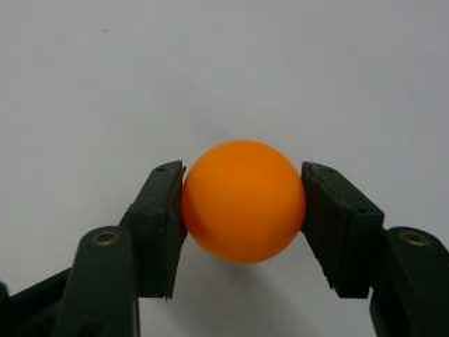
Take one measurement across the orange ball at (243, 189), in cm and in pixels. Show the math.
True span ≈ 3.3 cm
Edge pixels: (243, 141), (243, 263)
Span in pixels = 263 - 141 = 122 px
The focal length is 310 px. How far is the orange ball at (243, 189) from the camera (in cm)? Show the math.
Depth = focal length · true span / span in pixels = 310 · 3.3 / 122 = 8.4 cm
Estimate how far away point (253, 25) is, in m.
0.20
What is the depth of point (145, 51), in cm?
18.1
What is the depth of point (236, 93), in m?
0.18
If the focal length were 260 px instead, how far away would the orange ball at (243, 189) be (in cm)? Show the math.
Depth = focal length · true span / span in pixels = 260 · 3.3 / 122 = 7.0 cm
